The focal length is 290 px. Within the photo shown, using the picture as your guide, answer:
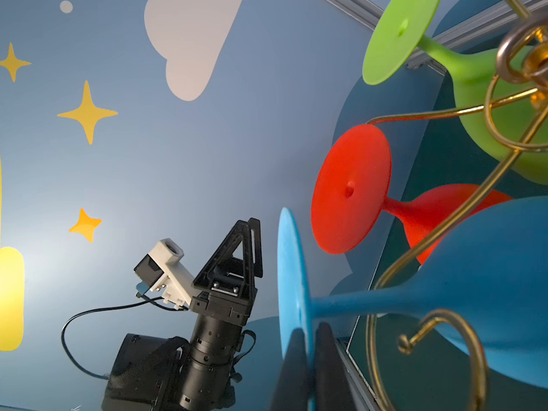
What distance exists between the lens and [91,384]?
0.697 m

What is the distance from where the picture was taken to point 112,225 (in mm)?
645

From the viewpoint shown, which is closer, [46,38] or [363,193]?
[363,193]

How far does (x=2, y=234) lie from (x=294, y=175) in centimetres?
58.3

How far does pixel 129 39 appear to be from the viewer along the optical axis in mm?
588

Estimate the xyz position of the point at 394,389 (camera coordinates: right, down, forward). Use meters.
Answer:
(0.222, 0.311, 0.530)

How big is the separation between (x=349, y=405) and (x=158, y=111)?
65.3cm

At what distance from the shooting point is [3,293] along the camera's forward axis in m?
0.634

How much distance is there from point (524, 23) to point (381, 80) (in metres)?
0.095

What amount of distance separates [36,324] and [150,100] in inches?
18.86

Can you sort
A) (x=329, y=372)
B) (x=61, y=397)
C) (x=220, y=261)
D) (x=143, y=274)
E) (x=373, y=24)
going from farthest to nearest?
1. (x=61, y=397)
2. (x=373, y=24)
3. (x=143, y=274)
4. (x=220, y=261)
5. (x=329, y=372)

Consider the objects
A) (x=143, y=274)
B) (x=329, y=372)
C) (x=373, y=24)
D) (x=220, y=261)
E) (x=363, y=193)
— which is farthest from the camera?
(x=373, y=24)

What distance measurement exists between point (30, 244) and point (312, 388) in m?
0.730

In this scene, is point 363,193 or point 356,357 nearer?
point 363,193

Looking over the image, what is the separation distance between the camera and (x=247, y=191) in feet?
2.229

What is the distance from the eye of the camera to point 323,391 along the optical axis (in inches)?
2.75

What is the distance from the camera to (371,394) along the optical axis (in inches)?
22.99

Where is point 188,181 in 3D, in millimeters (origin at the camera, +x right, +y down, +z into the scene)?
(-183, -55, 654)

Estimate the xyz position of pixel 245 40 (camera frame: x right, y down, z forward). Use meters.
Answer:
(-0.061, -0.347, 0.622)

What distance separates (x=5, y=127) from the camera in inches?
23.02

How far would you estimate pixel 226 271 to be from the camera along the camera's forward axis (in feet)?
1.119

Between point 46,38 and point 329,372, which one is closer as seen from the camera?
point 329,372

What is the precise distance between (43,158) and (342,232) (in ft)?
2.172
